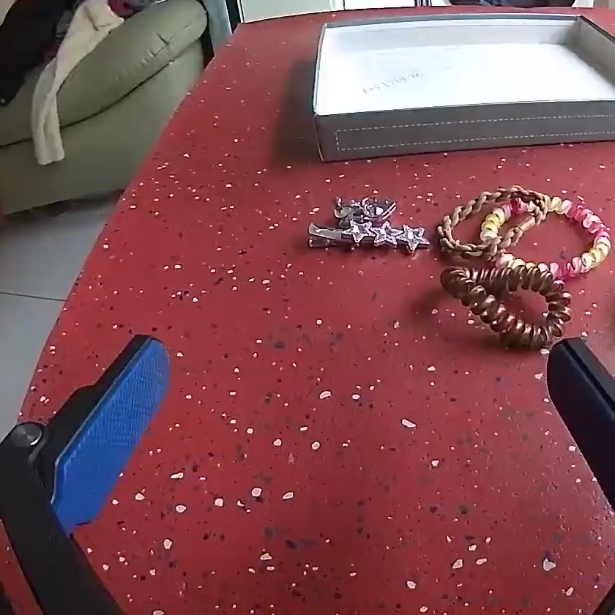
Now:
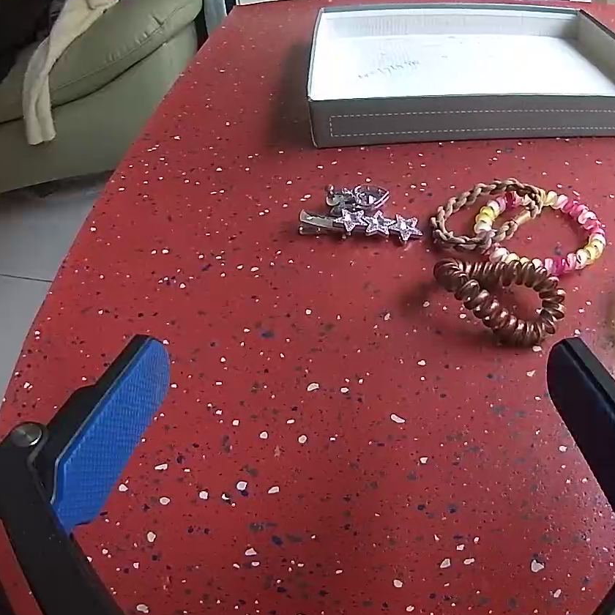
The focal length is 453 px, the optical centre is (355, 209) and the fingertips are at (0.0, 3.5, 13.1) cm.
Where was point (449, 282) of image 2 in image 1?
[456, 288]
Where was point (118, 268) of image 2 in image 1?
[132, 284]
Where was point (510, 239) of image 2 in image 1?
[516, 245]
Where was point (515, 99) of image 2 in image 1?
[517, 107]
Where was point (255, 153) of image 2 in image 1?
[263, 169]
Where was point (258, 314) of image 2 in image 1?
[270, 326]
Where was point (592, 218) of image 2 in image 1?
[597, 222]
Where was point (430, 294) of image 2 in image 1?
[438, 301]
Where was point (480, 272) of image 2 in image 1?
[487, 278]
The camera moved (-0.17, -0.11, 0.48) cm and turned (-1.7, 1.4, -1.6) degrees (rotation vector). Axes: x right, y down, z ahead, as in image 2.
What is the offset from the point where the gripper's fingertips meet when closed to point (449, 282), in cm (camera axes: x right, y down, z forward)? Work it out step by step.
Same point in image 1: (456, 288)
Lens distortion: small
With the camera's turn undone = (456, 288) rotated by (1.7, -1.4, 1.6) degrees = (442, 276)
Shift in x = 442 - 449 = -7 px, too small to triangulate
Depth: about 18.4 cm
Right of the camera = (x - centre x) * depth / focal length = (449 - 355) * 18.4 / 453 = 3.8 cm
Down from the camera = (y - centre y) * depth / focal length = (282 - 209) * 18.4 / 453 = 3.0 cm
From the fingertips = (right, down, depth) - fingertips = (3.8, 3.0, 18.4) - (0.0, 3.5, 13.1) = (3.8, -0.5, 5.3) cm
Would closing now pinch that exact spot? no
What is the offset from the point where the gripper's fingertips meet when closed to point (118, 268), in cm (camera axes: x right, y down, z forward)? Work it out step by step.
Same point in image 1: (132, 284)
Lens distortion: too large to triangulate
Depth: about 22.9 cm
Right of the camera: about -13.3 cm
Down from the camera: about 3.3 cm
From the fingertips = (right, down, depth) - fingertips = (-13.3, 3.3, 22.9) - (0.0, 3.5, 13.1) = (-13.3, -0.2, 9.8) cm
Would closing now pinch that exact spot? no
